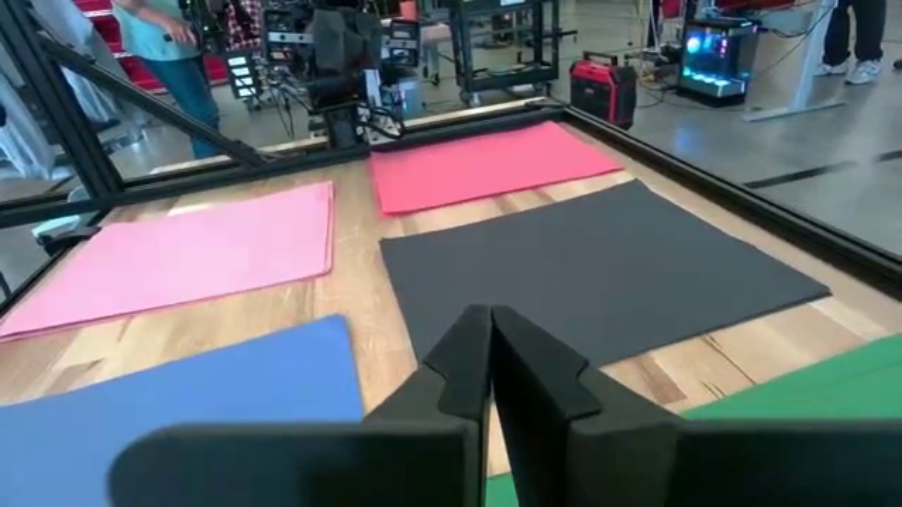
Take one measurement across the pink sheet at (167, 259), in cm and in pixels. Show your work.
Physical span: about 31.8 cm
Endpoints: (41, 286), (331, 226)
Apparent span = sqrt((331 - 41)^2 + (286 - 226)^2) = 296 px
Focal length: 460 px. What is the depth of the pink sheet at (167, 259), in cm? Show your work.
Depth = focal length * physical span / apparent span = 460 * 31.8 / 296 = 49.4 cm
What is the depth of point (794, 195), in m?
2.019
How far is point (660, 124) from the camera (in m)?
3.013
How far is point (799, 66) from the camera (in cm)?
296.0
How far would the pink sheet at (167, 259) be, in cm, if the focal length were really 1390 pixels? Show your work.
Depth = focal length * physical span / apparent span = 1390 * 31.8 / 296 = 149.3 cm
